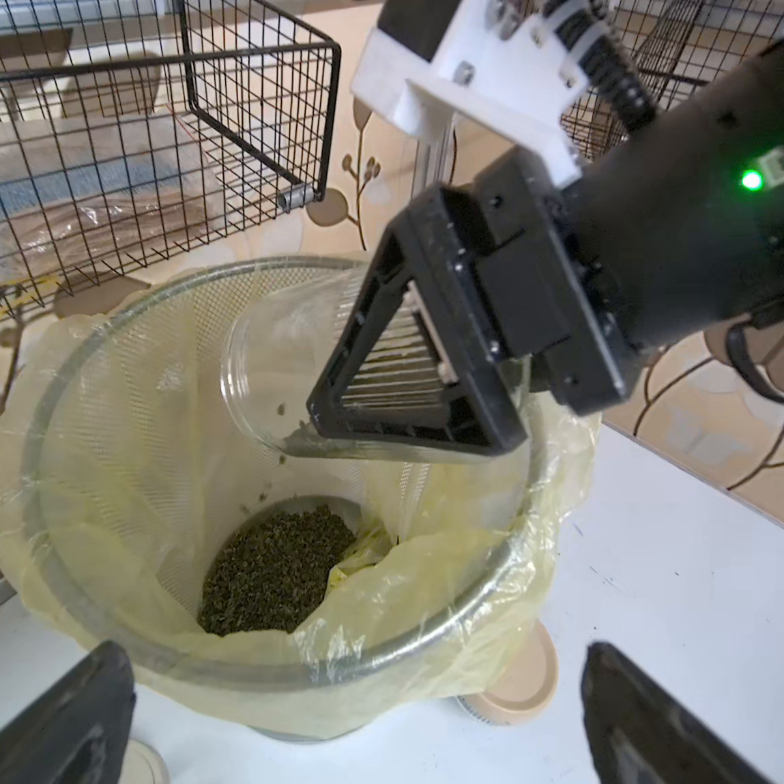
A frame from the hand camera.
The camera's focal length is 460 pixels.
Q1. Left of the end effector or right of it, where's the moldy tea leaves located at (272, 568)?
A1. left

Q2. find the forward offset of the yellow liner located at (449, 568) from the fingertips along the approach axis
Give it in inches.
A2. 3.2

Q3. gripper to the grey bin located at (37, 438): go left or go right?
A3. left

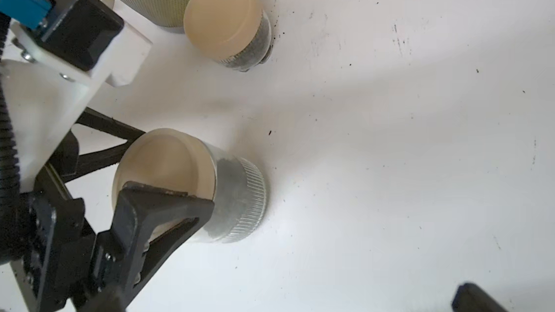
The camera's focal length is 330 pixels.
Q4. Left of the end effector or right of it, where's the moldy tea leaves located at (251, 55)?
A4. left

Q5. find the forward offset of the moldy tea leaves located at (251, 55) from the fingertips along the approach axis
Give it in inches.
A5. 11.4

